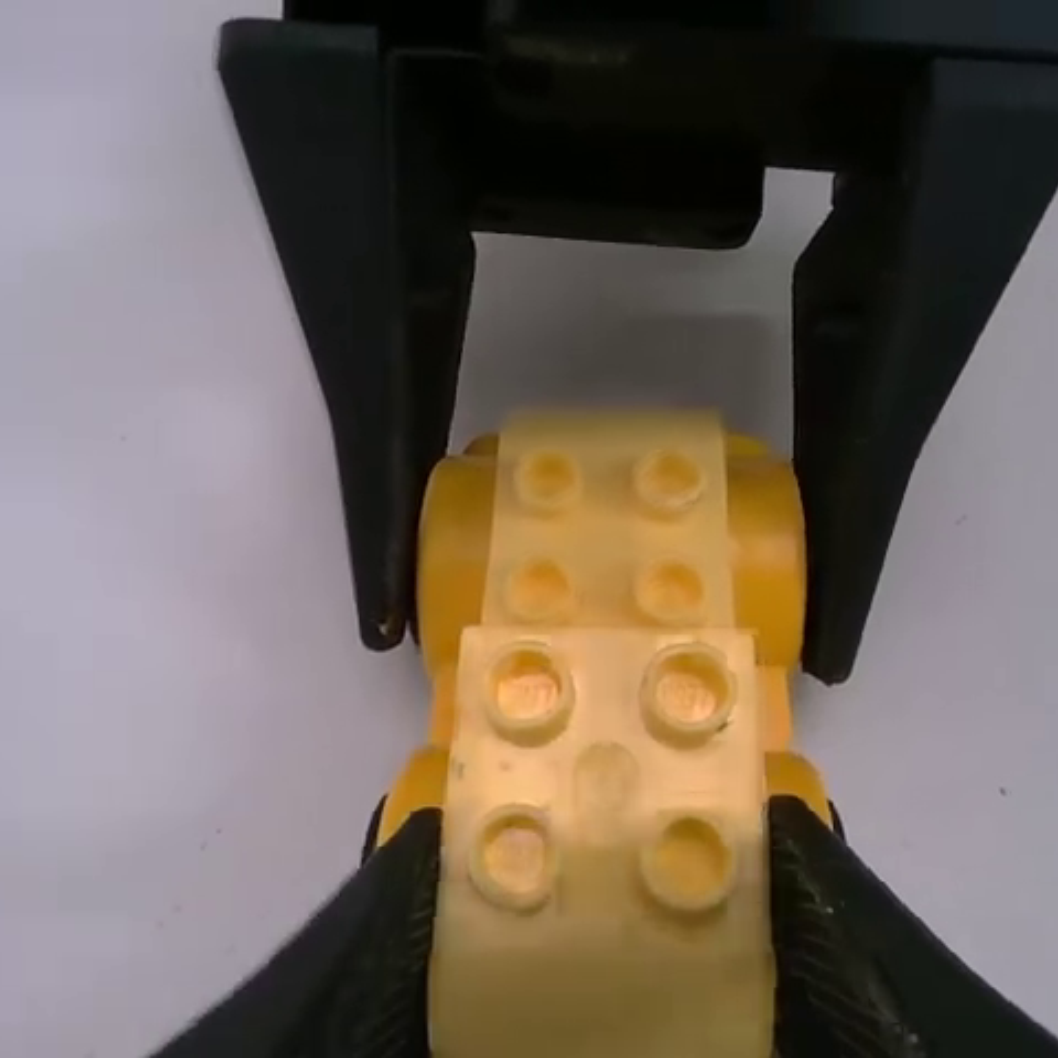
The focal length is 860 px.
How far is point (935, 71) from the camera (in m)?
0.09
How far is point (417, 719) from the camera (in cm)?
14.2
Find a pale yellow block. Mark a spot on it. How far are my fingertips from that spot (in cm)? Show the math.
Where the fingertips would meet: at (609, 849), depth ≈ 9.5 cm
Pale yellow block: at (602, 869), depth ≈ 8.2 cm
Ahead = object depth - fingertip depth = 8.2 - 9.5 = -1.3 cm
Right of the fingertips ≈ -0.1 cm
Down from the fingertips ≈ -0.3 cm
Distance = √(ahead² + right² + down²) = √((-1.3)² + (-0.1)² + (-0.3)²) = 1.3 cm
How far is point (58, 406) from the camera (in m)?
0.17
